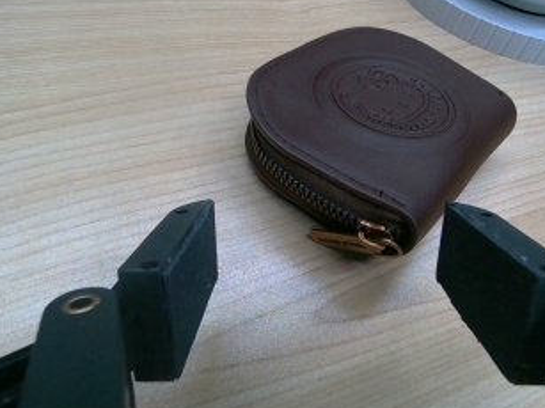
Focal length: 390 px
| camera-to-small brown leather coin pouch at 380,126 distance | 13.5 centimeters |
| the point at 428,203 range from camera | 11.8 centimeters |
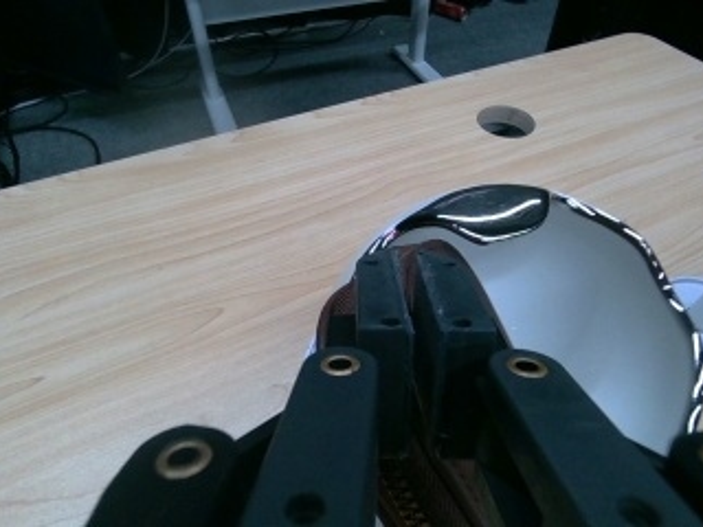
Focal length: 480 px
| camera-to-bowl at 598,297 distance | 20.0 centimeters |
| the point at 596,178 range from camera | 36.3 centimeters |
